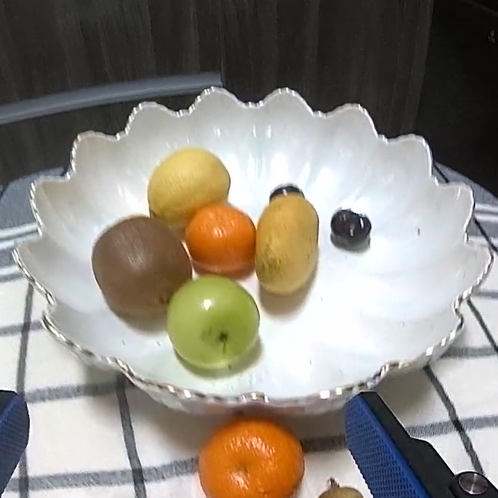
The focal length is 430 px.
### If this photo were printed as a transparency, would the kiwi located at [139, 262] appear on the right or left when viewed face-down?
right

### Asked to hand over the left-hand one of the two as seen in the picture, which would you give, the small tan fruit located at [286, 256] or the kiwi located at [139, 262]?
the kiwi

